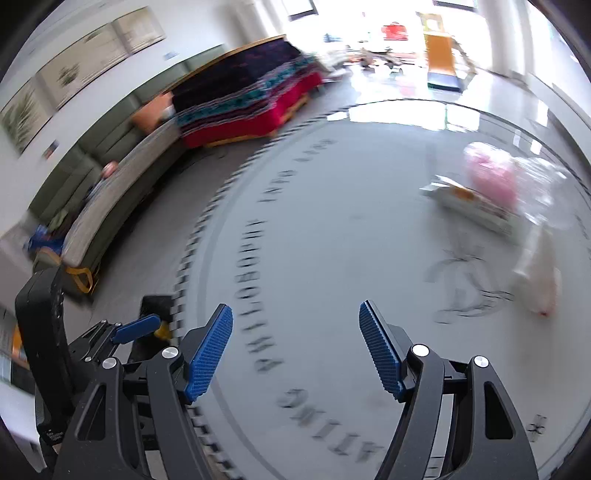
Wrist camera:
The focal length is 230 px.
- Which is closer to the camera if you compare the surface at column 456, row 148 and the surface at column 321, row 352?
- When the surface at column 456, row 148 and the surface at column 321, row 352 are compared by distance to the camera, the closer is the surface at column 321, row 352.
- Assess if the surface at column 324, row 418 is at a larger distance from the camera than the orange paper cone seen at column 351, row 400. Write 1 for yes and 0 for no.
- This image doesn't seem to have an orange paper cone in it.
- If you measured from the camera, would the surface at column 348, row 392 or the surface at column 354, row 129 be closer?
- When the surface at column 348, row 392 and the surface at column 354, row 129 are compared by distance to the camera, the closer is the surface at column 348, row 392.
